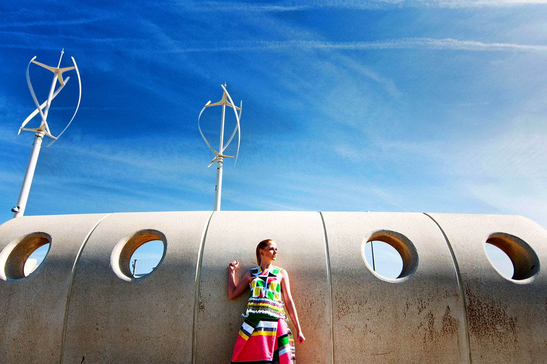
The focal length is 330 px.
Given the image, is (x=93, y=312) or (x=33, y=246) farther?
(x=33, y=246)

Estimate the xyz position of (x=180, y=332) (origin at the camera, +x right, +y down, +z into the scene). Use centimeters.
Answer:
(-172, 277, 602)

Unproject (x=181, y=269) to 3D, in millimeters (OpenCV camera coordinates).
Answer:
(-1788, 1712, 6383)

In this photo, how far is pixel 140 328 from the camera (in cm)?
616

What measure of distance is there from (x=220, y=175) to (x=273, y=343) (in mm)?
23153

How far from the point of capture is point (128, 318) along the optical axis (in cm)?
623

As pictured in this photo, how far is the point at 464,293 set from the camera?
618 centimetres

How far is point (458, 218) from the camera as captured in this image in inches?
293

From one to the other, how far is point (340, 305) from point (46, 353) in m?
5.75

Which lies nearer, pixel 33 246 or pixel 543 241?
pixel 543 241

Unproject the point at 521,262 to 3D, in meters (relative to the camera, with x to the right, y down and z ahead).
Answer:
(5.36, 1.73, 7.07)

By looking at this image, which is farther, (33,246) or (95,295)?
(33,246)

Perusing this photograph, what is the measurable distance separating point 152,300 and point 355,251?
4.04 m

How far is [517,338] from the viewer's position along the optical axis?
592 cm

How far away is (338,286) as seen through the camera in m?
6.14

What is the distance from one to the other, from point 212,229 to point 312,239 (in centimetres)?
213

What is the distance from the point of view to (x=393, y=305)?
6.05 metres

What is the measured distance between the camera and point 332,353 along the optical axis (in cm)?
586

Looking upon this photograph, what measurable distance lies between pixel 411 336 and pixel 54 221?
27.4ft

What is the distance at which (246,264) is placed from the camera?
633 centimetres

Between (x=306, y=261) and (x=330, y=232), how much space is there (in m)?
0.89
